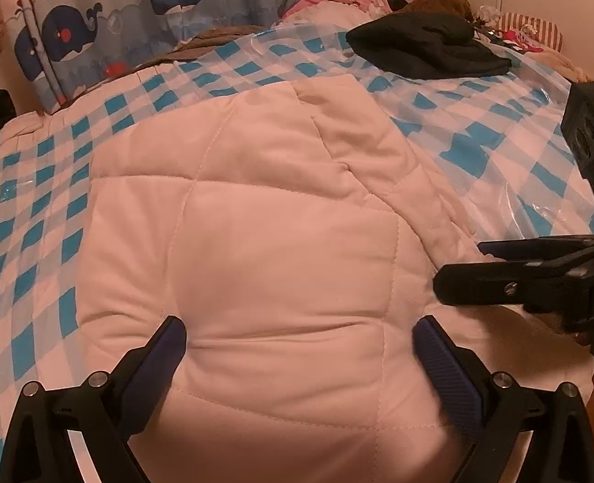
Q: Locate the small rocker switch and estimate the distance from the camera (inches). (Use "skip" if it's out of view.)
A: skip
